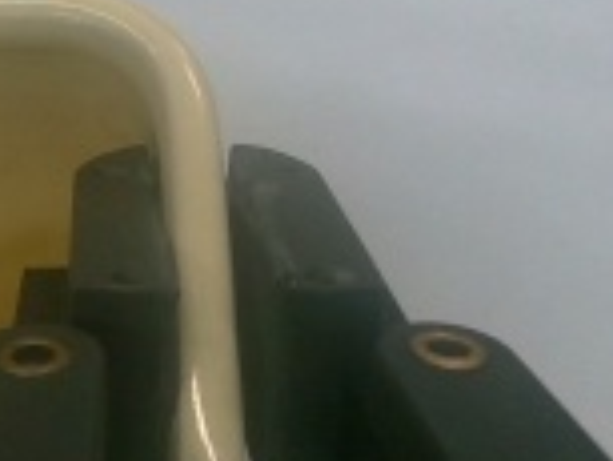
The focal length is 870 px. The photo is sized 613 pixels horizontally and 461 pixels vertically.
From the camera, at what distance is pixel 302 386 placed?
79 millimetres

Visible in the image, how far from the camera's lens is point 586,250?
0.681ft

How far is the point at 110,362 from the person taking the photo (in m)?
0.07

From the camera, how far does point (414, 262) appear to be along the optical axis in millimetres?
202

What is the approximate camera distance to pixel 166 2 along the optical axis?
0.23 meters

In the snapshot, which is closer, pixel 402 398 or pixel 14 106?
pixel 402 398

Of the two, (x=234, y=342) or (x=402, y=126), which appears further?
(x=402, y=126)

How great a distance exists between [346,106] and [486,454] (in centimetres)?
16.1

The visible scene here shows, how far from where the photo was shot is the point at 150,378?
7.5 cm

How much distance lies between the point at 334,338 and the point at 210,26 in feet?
0.54

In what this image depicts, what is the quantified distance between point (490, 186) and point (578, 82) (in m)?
0.04

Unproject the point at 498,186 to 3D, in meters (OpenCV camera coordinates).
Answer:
(0.042, -0.010, 0.213)

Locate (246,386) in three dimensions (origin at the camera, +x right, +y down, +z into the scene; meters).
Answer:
(-0.006, 0.015, 0.084)

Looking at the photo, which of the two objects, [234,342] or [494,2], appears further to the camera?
[494,2]

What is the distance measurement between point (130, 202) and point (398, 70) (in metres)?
0.15

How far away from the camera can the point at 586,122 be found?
22.3cm

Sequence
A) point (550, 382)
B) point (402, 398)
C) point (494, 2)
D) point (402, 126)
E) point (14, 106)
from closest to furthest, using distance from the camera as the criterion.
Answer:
1. point (402, 398)
2. point (14, 106)
3. point (550, 382)
4. point (402, 126)
5. point (494, 2)

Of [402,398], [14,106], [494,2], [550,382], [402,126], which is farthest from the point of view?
[494,2]

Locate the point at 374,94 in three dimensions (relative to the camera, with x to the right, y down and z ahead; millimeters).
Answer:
(16, -33, 221)

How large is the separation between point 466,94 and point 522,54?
0.064 feet

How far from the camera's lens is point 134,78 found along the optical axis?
83mm

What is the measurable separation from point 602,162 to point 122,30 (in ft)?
0.53

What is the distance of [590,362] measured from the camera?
0.20 m
